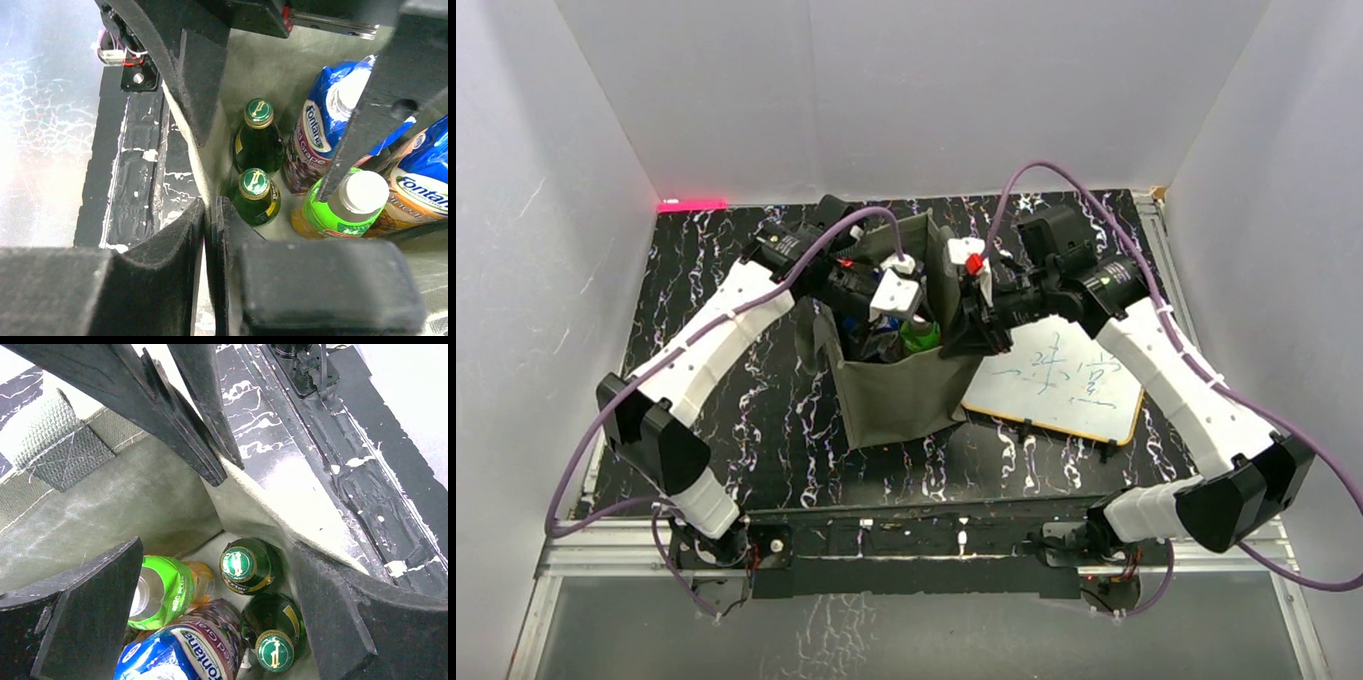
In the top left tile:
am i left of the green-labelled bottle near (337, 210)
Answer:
Yes
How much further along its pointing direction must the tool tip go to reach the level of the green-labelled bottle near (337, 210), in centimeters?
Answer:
Along the gripper's pointing direction, the green-labelled bottle near (337, 210) lies ahead of the fingertips by 3cm.
